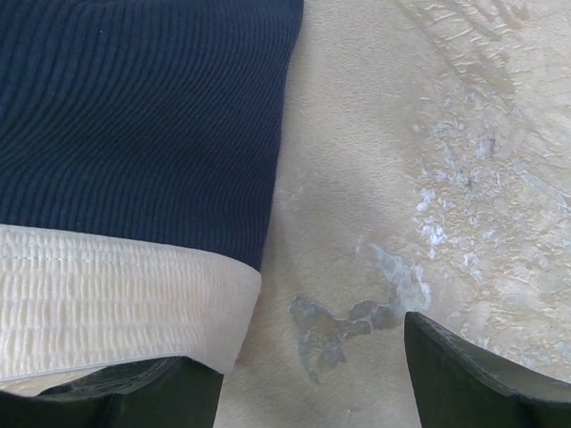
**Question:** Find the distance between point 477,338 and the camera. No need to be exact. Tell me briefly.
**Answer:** Estimated at 0.16 metres.

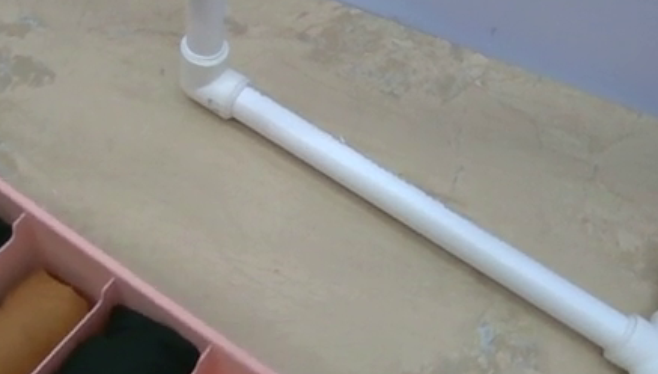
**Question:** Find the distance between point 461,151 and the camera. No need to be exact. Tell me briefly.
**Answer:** Estimated at 0.51 metres.

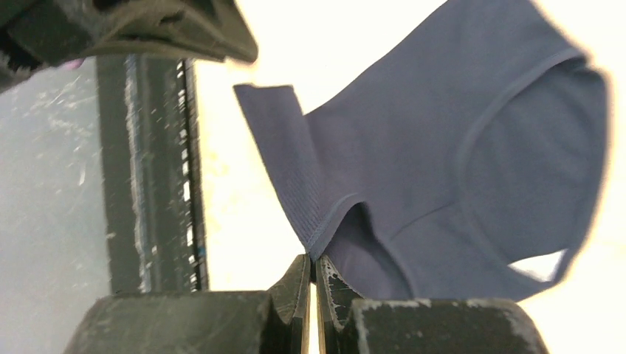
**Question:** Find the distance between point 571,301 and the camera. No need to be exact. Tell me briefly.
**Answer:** Estimated at 0.22 metres.

